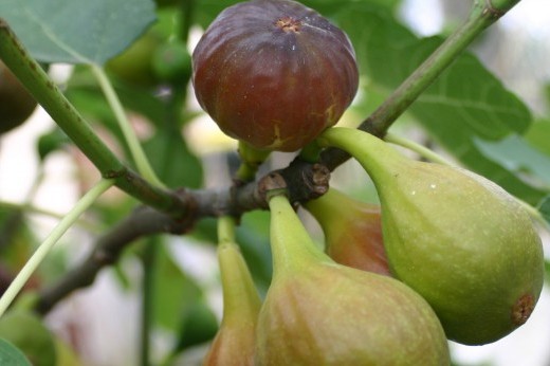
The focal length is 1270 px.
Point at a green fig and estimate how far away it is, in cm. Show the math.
Pixel: (453, 240)
Edges: (347, 128), (525, 321)
Size in the image = √((525 - 347)² + (321 - 128)²) = 263 px
Real size ≈ 6.8 cm
Distance = focal length · real size / size in the image = 1270 · 6.8 / 263 = 32.8 cm
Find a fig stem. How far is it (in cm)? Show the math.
Pixel: (126, 127)
Edges: (94, 65), (160, 186)
Size in the image = √((160 - 94)² + (186 - 65)²) = 138 px
Real size ≈ 4.7 cm
Distance = focal length · real size / size in the image = 1270 · 4.7 / 138 = 43.3 cm
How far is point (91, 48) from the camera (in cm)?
45.4
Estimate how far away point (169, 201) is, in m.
0.404
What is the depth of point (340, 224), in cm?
36.8
